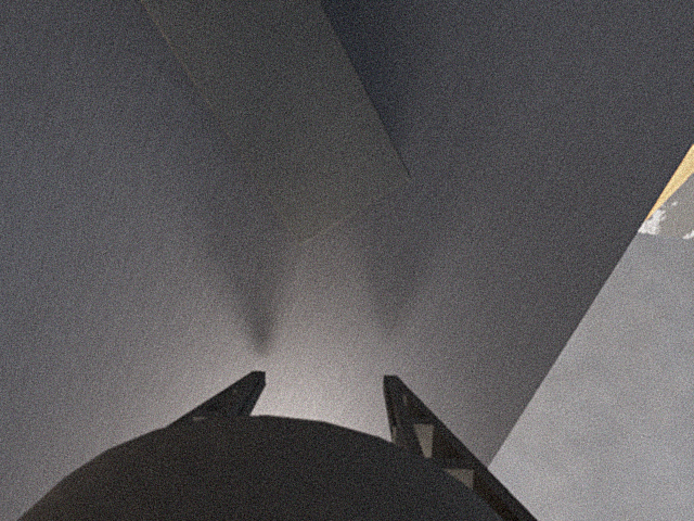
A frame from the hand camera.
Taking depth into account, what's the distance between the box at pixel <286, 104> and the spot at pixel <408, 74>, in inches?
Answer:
2.1 inches
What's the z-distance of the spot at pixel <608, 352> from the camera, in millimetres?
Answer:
475 millimetres
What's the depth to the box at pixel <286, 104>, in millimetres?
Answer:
95 millimetres
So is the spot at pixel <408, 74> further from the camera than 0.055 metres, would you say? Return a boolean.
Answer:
true
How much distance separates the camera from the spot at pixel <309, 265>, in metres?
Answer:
0.131 metres
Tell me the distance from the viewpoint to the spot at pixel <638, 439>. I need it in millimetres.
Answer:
385 millimetres
